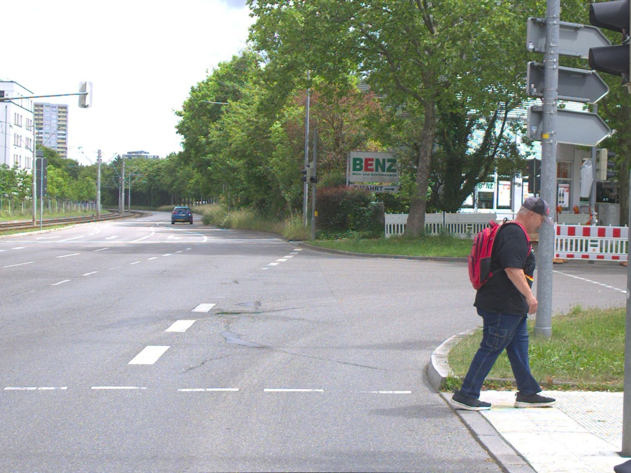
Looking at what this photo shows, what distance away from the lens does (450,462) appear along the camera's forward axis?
324 inches

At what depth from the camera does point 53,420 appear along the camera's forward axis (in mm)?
9556

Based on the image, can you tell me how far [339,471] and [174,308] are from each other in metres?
11.3

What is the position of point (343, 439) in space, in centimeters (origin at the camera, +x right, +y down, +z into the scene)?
(19, 134, 900)

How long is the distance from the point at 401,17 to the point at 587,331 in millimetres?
27854

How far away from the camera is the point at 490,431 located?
362 inches

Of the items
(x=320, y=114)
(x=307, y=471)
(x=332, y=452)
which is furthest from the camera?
(x=320, y=114)

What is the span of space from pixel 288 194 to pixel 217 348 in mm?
56006

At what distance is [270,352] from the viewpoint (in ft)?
46.0

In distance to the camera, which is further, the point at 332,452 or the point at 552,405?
the point at 552,405

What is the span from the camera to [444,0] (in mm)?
44072

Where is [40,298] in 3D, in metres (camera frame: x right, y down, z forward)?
(-4.31, 0.97, 21.13)

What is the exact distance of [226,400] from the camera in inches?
422

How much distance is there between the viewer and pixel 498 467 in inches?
316

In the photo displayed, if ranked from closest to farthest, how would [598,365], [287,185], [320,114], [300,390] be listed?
1. [300,390]
2. [598,365]
3. [320,114]
4. [287,185]

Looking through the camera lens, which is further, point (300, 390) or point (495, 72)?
point (495, 72)

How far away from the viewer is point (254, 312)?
1879 cm

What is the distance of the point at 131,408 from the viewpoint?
33.2 feet

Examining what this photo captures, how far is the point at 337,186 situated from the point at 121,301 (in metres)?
34.9

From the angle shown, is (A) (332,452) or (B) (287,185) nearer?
(A) (332,452)

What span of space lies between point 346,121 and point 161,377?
161ft

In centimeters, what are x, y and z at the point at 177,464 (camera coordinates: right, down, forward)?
(-83, 136, 811)

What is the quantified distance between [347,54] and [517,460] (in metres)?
40.1
